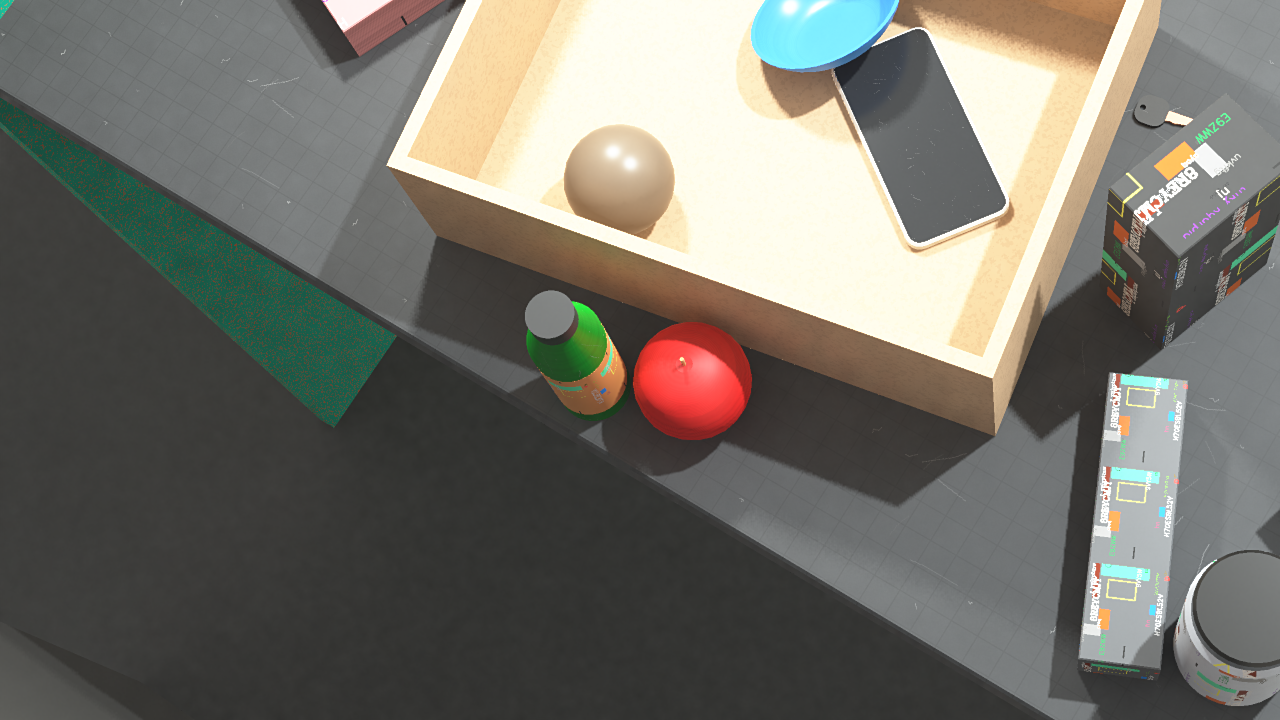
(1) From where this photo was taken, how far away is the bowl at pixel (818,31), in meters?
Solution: 1.42
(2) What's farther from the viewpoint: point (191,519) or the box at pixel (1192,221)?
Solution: point (191,519)
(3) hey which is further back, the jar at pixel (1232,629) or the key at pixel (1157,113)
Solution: key
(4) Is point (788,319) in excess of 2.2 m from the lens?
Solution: No.
